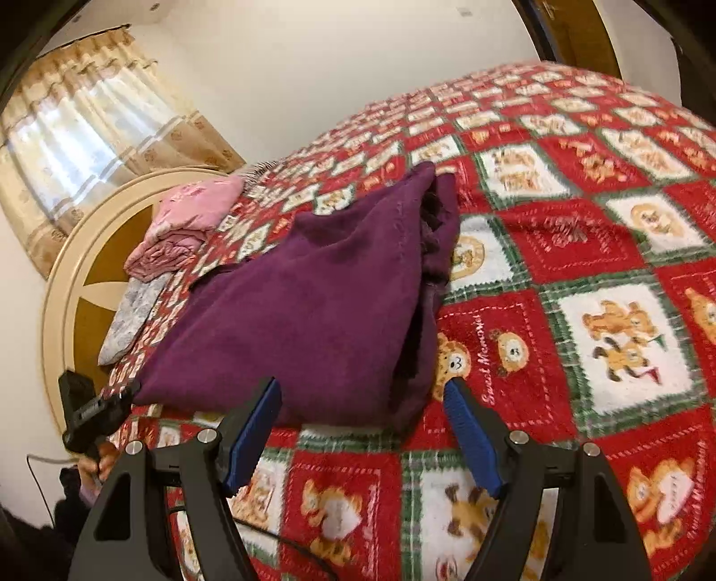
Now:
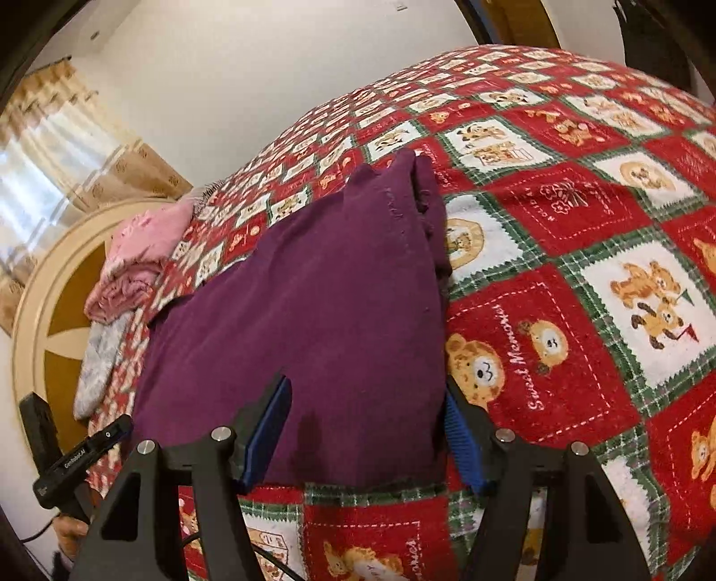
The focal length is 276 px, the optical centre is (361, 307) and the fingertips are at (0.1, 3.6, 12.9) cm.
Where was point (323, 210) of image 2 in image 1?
[349, 213]
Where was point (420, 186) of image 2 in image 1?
[441, 203]
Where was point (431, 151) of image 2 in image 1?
[464, 170]
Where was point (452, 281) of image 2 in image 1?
[449, 289]
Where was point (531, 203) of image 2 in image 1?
[534, 233]
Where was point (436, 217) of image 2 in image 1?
[447, 233]
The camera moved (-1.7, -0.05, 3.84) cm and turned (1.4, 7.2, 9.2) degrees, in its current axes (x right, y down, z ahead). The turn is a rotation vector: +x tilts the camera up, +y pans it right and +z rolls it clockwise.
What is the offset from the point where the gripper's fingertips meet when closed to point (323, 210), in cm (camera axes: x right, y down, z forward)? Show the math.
Same point in image 1: (349, 213)
Lens distortion: too large to triangulate
Estimated depth ≈ 23.9 cm
Right of the camera ≈ -3.4 cm
Down from the camera ≈ -8.9 cm
Offset = (right, down, depth) - fingertips = (-3.4, -8.9, 23.9) - (0.1, 3.6, 12.9) = (-3.5, -12.5, 11.0) cm
Would the fingertips close on that exact spot? no
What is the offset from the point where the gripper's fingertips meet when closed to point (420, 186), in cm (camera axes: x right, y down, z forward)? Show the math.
Same point in image 1: (441, 203)
Lens distortion: small
Corrected for the turn = (441, 203) rotated by (-1.4, -7.2, -9.2) degrees = (388, 205)
Shift in x = 388 - 420 = -32 px
Pixels from centre = 388 - 361 = 27 px
Depth = (focal length · move right - pixels from centre · move ahead) / shift = (276 · (-1.7) - 27 · 3.84) / (-32) = (-469.2 - 103.68) / (-32) = -572.88 / (-32) = 17.9 cm
Right of the camera ≈ 4.2 cm
Down from the camera ≈ -8.7 cm
Offset = (right, down, depth) - fingertips = (4.2, -8.7, 17.9) - (0.1, 3.6, 12.9) = (4.1, -12.3, 5.0) cm
Would the fingertips close on that exact spot? no
